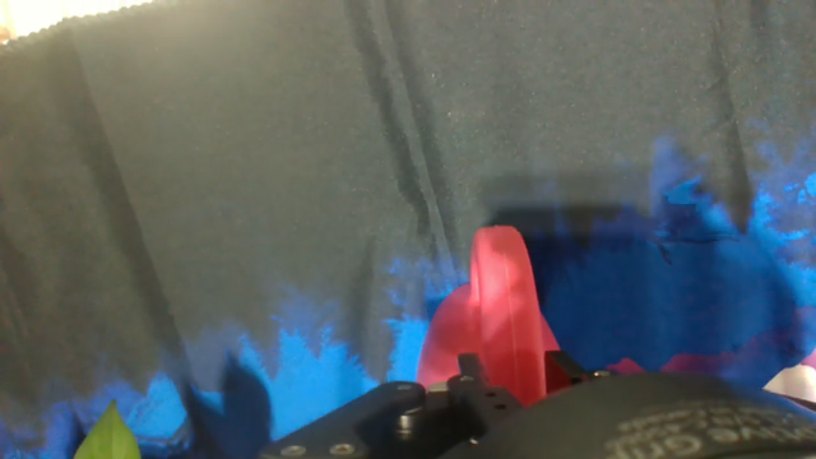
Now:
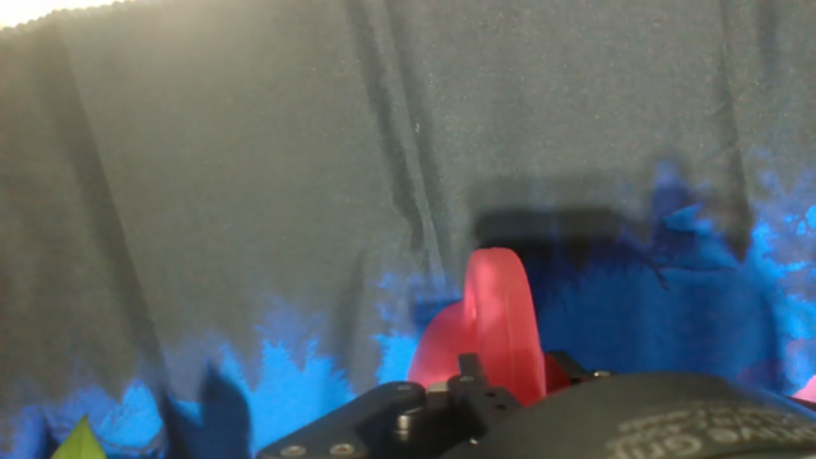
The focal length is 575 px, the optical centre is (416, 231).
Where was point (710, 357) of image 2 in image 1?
[716, 328]
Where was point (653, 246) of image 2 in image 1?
[655, 220]
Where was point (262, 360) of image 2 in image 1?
[279, 348]
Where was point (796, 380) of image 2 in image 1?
[803, 347]
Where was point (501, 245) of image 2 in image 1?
[503, 223]
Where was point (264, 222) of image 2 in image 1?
[275, 215]
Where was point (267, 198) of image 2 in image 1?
[276, 191]
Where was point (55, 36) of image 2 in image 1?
[66, 44]
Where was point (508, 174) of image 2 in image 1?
[509, 156]
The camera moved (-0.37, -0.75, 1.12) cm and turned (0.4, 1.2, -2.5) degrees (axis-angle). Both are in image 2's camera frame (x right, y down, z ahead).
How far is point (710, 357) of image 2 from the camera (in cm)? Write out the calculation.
Match in image 1: (716, 328)
Lens distortion: small
Without the rotation = (716, 328) rotated by (-0.4, -1.2, 2.5) degrees = (697, 344)
Parallax in x = 697 - 710 = -13 px
Pixels from centre = 697 - 416 = 281 px
Depth = (focal length · move right - pixels from centre · move ahead) / parallax = (575 · (-0.37) - 281 · 1.12) / (-13) = (-212.75 - 314.72) / (-13) = -527.47 / (-13) = 40.6 cm
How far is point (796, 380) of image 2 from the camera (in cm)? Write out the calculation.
Match in image 1: (803, 347)
Lens distortion: small
Without the rotation = (803, 347) rotated by (-0.4, -1.2, 2.5) degrees = (781, 366)
Parallax in x = 781 - 796 = -15 px
Pixels from centre = 781 - 416 = 365 px
Depth = (focal length · move right - pixels from centre · move ahead) / parallax = (575 · (-0.37) - 365 · 1.12) / (-15) = (-212.75 - 408.8) / (-15) = -621.55 / (-15) = 41.4 cm
